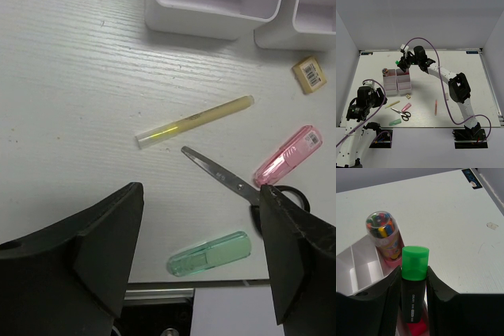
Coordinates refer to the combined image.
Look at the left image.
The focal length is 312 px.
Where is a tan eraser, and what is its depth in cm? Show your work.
Pixel: (311, 74)
Edge pixels: (301, 61), (317, 89)
Apparent size = sqrt((317 - 301)^2 + (89 - 61)^2) = 32 px
True size ≈ 3.3 cm
Distance = focal length * true size / apparent size = 312 * 3.3 / 32 = 32.2 cm
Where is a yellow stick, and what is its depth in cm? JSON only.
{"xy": [194, 121], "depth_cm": 29.7}
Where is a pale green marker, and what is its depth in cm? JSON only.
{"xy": [209, 253], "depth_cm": 31.3}
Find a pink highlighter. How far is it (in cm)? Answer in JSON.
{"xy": [288, 155], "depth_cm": 32.5}
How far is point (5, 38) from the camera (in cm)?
24.8
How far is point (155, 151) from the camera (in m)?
0.294
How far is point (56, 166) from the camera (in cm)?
27.1
